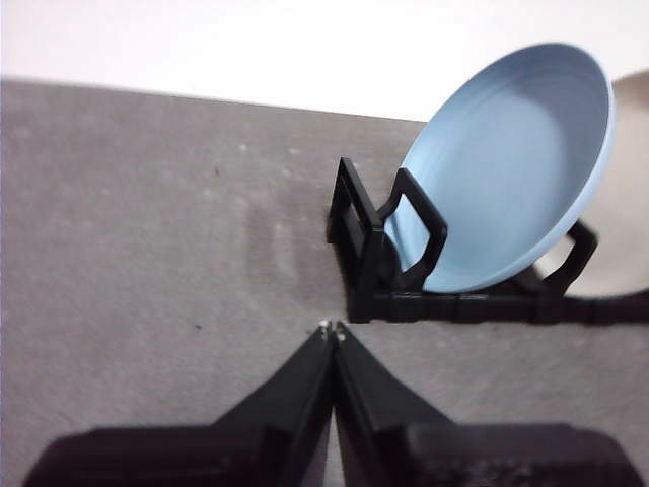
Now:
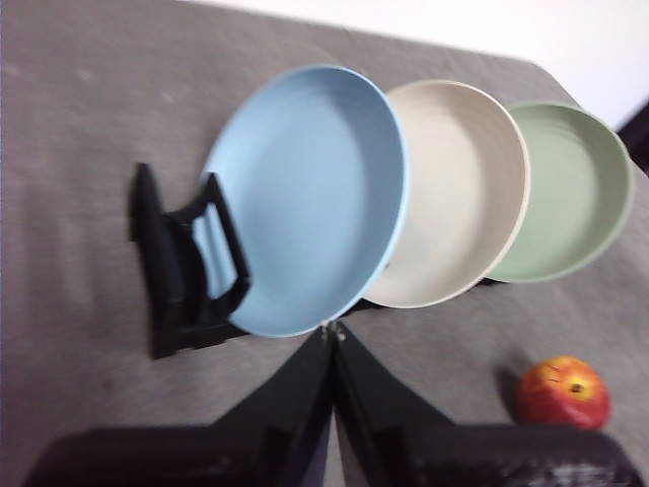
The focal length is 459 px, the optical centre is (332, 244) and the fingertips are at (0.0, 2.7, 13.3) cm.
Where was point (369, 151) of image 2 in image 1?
[568, 117]
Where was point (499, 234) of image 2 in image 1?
out of view
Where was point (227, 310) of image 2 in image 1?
[422, 274]
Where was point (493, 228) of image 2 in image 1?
out of view
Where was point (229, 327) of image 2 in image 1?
[423, 300]
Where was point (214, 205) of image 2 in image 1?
[404, 195]
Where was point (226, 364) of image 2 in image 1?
[421, 340]
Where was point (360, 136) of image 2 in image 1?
[556, 107]
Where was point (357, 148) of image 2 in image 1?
[553, 120]
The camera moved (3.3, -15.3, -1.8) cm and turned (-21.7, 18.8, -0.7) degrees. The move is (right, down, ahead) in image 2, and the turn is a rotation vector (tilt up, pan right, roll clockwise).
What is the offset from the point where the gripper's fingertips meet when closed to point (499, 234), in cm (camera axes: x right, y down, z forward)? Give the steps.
Same point in image 1: out of view, so can't triangulate
Estimated depth ≈ 35.6 cm
Right of the camera = (x − centre x) × depth / focal length = (499 − 332) × 35.6 / 459 = 13.0 cm
Down from the camera = (y − centre y) × depth / focal length = (234 − 244) × 35.6 / 459 = -0.8 cm
From the fingertips = (right, down, depth) − fingertips = (13.0, -0.8, 35.6) − (0.0, 2.7, 13.3) = (13.0, -3.5, 22.3) cm
Would closing now pinch that exact spot? no
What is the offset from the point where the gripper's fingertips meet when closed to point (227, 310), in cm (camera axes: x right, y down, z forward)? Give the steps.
Same point in image 1: (422, 274)
Lens distortion: small
Without the rotation = (422, 274) rotated by (21.7, -18.8, 0.7) degrees = (269, 94)
Parallax in y = 94 − 310 = -216 px
Pixels from centre = 94 − 244 = -150 px
Depth = (focal length × move down − pixels from centre × move ahead) / parallax = (459 × (-15.3) − (-150) × (-1.8)) / (-216) = (-7022.7 − 270) / (-216) = -7292.7 / (-216) = 33.8 cm
Right of the camera = (x − centre x) × depth / focal length = (227 − 332) × 33.8 / 459 = -7.7 cm
Down from the camera = (y − centre y) × depth / focal length = (310 − 244) × 33.8 / 459 = 4.9 cm
From the fingertips = (right, down, depth) − fingertips = (-7.7, 4.9, 33.8) − (0.0, 2.7, 13.3) = (-7.7, 2.2, 20.5) cm
Would closing now pinch that exact spot? no
